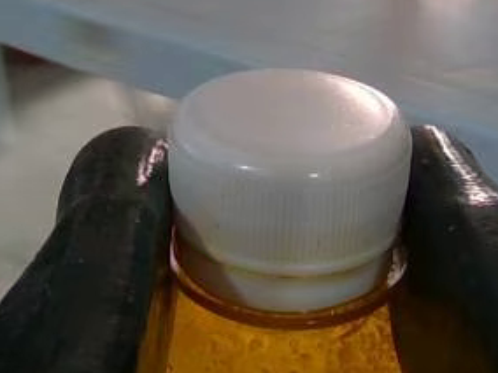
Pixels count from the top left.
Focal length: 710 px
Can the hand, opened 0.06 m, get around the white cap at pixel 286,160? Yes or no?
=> Yes
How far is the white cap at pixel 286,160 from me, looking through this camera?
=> ~0.074 m
